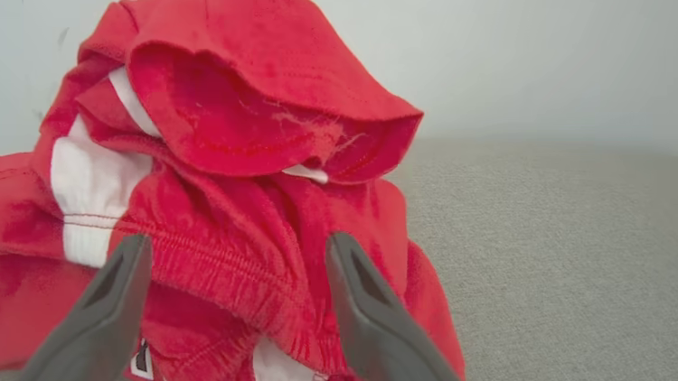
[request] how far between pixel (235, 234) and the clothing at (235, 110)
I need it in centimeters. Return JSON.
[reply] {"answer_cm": 4.2}
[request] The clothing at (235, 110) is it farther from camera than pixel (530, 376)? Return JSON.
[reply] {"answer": false}
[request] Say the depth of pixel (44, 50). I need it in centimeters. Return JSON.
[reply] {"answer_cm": 42.8}
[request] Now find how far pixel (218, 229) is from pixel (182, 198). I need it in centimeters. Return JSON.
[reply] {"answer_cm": 1.7}
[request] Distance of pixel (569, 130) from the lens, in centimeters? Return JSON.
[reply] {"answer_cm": 73.8}
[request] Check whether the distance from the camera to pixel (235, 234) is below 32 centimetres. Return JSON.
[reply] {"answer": true}
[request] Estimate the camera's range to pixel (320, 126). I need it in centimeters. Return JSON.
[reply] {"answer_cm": 16.0}
